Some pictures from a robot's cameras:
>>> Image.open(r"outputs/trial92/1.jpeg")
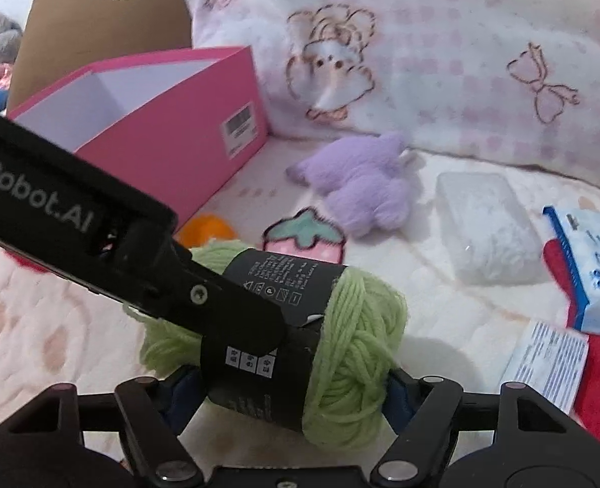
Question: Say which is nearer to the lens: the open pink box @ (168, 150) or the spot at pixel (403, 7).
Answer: the open pink box @ (168, 150)

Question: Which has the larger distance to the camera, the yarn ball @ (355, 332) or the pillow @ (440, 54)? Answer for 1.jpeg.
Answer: the pillow

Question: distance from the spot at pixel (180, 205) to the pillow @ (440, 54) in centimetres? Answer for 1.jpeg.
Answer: about 27.1 cm

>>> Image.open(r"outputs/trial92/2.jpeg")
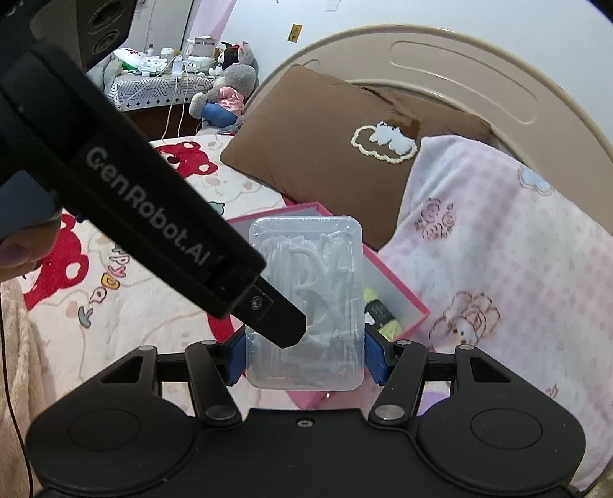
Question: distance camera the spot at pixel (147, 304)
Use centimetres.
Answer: about 39.6 cm

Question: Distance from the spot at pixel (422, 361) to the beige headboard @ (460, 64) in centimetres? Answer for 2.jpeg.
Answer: about 66.0 cm

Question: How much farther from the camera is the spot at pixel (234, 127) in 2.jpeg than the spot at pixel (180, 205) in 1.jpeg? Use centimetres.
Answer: 81.9 cm

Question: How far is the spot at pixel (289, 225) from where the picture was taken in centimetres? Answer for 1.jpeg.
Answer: about 28.5 cm

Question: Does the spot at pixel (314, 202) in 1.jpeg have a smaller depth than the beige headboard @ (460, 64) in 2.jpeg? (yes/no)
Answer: yes

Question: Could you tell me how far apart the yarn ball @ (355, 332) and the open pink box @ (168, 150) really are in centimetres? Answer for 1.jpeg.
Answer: about 21.2 cm

